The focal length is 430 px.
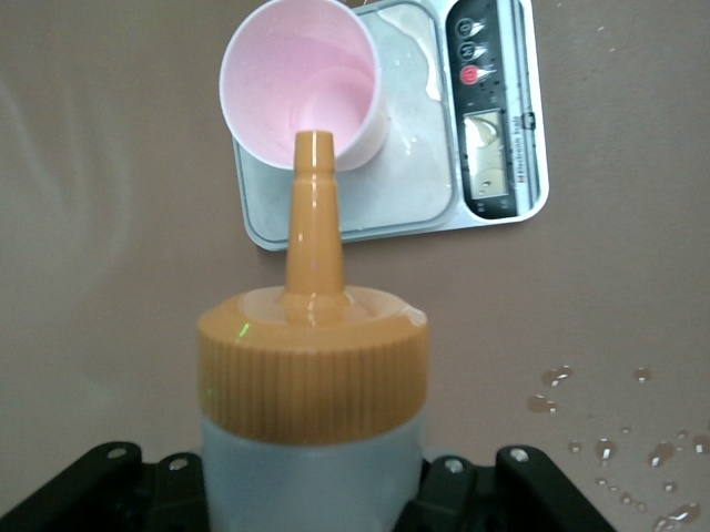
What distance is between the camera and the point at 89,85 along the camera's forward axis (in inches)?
14.11

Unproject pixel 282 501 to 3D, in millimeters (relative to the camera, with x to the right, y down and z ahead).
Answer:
(-15, 46, 85)

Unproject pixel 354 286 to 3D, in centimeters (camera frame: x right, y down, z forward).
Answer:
(-0.3, 1.4, 32.0)

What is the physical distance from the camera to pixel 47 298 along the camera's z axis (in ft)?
1.28

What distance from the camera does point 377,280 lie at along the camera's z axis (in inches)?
12.47

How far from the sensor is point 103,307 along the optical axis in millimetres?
376

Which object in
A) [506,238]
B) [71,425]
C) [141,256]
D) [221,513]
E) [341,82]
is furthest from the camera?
[71,425]

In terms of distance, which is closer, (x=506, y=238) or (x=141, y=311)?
(x=506, y=238)

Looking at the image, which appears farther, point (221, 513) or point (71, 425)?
point (71, 425)

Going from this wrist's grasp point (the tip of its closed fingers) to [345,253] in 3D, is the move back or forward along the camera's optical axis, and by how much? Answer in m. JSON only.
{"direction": "forward", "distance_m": 0.157}

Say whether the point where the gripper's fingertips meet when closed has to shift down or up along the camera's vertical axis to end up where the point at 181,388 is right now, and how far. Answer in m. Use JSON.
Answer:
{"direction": "down", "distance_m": 0.043}

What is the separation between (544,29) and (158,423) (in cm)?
42.7

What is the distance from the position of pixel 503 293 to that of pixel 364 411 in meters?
0.22

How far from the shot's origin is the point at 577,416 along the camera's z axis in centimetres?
29.2

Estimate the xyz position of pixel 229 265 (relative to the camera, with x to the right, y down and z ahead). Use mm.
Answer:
(-103, -2, 344)

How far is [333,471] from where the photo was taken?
0.286 feet

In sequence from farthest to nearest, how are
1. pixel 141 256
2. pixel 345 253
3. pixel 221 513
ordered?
1. pixel 141 256
2. pixel 345 253
3. pixel 221 513

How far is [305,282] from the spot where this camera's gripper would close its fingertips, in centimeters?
6.8

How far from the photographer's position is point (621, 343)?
0.28 m

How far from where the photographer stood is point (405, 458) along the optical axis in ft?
0.34

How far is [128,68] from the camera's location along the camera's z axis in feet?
1.14

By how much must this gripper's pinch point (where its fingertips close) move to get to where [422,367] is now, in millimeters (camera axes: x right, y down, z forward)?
(60, 16, 165)

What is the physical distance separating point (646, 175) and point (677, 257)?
56 millimetres

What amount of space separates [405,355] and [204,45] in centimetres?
28.6

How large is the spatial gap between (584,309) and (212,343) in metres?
0.26

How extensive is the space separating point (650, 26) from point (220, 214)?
0.32m

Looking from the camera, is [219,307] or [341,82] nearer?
[341,82]
